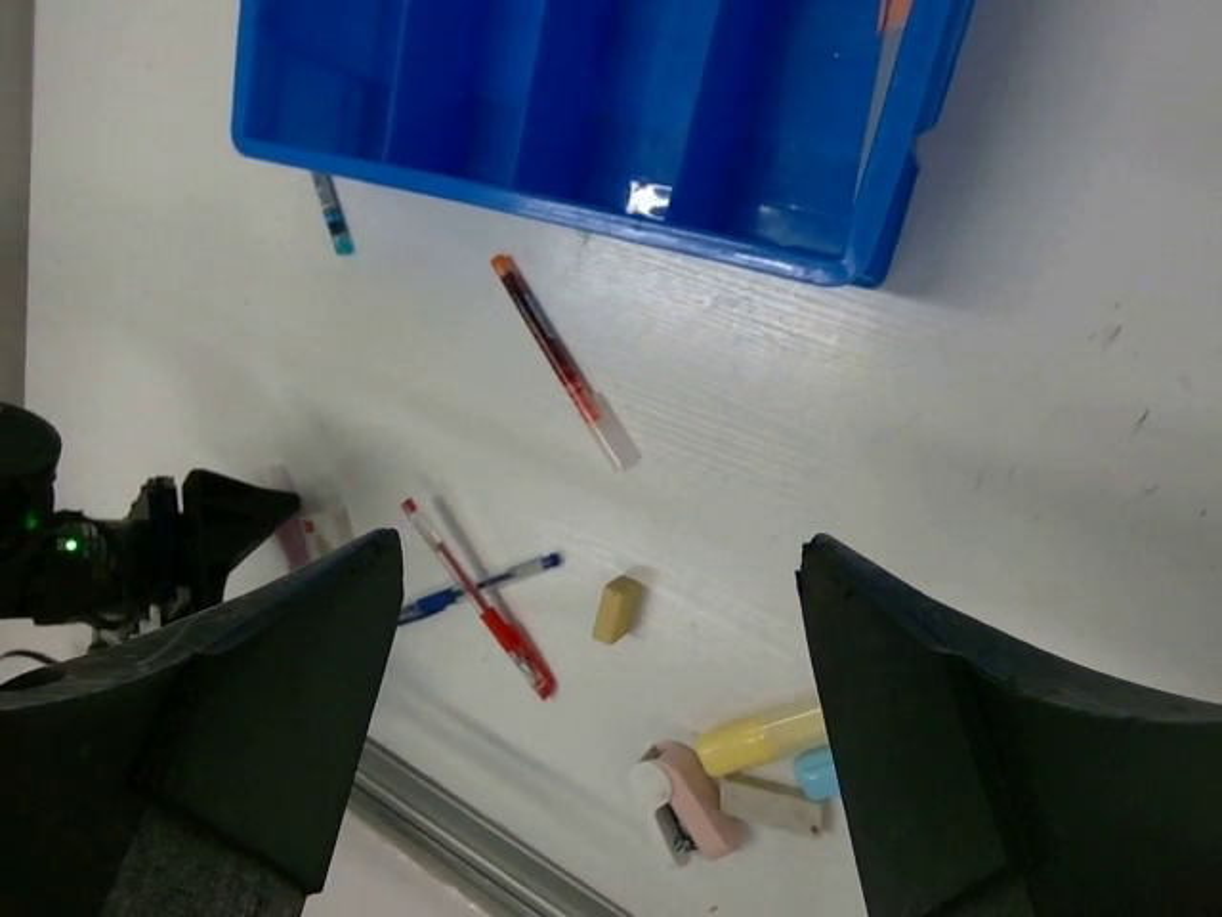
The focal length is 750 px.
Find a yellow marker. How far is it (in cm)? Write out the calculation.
Location: (783, 730)
Opposite edges: (754, 715), (768, 761)
Apparent size = sqrt((768 - 754)^2 + (761 - 715)^2) = 48 px
Real size ≈ 2.3 cm
Distance from the camera = focal length * real size / apparent size = 750 * 2.3 / 48 = 35.9 cm
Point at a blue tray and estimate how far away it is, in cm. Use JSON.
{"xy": [739, 132], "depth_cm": 34.7}
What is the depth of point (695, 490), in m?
0.40
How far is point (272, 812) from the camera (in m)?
0.10
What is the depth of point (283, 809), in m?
0.10
